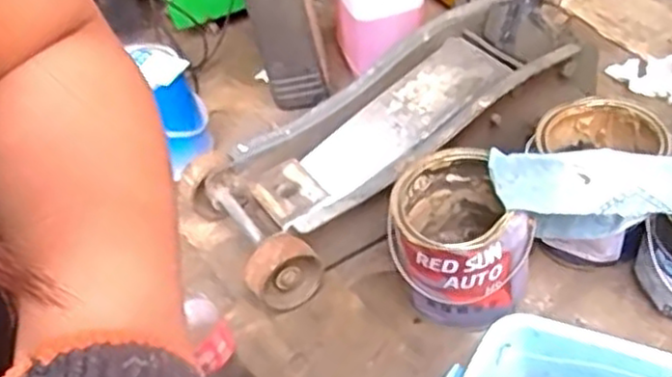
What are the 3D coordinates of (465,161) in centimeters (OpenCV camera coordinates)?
(16.2, -3.3, 87.5)

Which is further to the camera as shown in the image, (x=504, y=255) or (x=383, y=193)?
(x=383, y=193)

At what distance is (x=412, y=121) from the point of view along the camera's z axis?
100.6 cm

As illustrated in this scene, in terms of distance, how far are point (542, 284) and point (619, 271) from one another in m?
0.096

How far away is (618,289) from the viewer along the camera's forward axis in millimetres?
841

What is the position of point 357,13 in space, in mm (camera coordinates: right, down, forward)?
(41, -273, 1172)

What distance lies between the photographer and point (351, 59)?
127.3 cm

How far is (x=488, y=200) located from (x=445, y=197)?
0.179 ft

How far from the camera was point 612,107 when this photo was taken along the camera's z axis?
2.859 ft

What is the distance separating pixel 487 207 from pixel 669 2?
640mm

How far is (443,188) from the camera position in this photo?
0.902 metres

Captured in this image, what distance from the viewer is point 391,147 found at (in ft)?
3.262

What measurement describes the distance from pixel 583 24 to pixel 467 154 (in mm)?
576

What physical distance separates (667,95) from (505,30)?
27.1 centimetres

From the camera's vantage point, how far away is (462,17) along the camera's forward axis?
110.4 centimetres

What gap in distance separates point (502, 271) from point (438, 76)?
1.167ft

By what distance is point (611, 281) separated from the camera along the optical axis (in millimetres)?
849

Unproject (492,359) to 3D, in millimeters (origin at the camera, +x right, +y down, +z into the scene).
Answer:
(149, 160, 654)

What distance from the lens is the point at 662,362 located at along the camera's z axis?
588 mm
